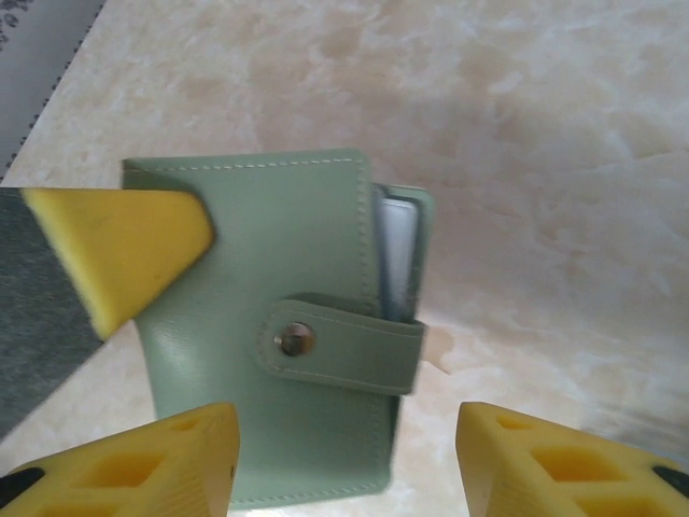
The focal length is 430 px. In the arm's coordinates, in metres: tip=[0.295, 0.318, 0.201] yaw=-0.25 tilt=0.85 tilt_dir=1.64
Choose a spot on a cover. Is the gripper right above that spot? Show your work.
Cover: pixel (269, 248)
Spot straight below the gripper: (387, 420)
Error right in the image ≈ -0.024 m
Error up in the image ≈ 0.045 m
Image right, in the arm's axes = (cos(yaw), sin(yaw)) = (cos(-0.25), sin(-0.25)) = (0.969, -0.247)
Image up, in the arm's axes = (-sin(yaw), cos(yaw)) = (0.247, 0.969)
Move = error right × image right + error up × image up = -0.024 × (0.969, -0.247) + 0.045 × (0.247, 0.969) = (-0.012, 0.050) m
Goal = tip + move = (0.295, 0.318) + (-0.012, 0.050) = (0.283, 0.368) m
Distance to move = √((-0.012)² + 0.050²) = 0.051 m
Lined up (within 0.02 m)? 0.051 ≥ 0.02, so no
